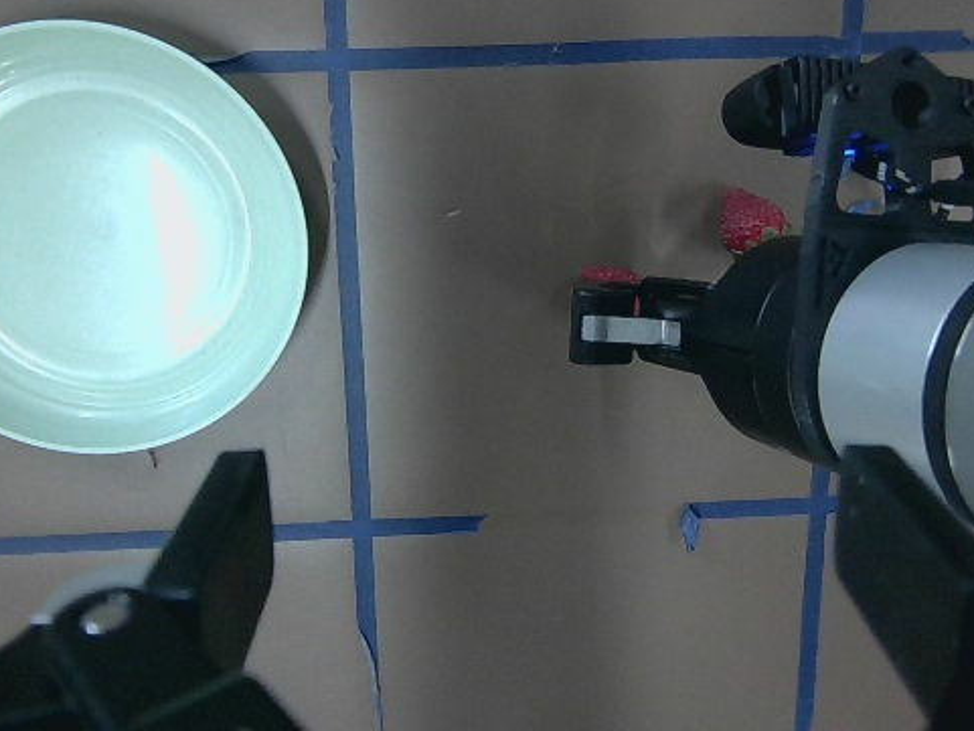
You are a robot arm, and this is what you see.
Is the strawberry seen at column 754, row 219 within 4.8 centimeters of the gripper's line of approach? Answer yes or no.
no

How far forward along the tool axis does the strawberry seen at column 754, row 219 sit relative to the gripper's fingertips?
approximately 28 centimeters

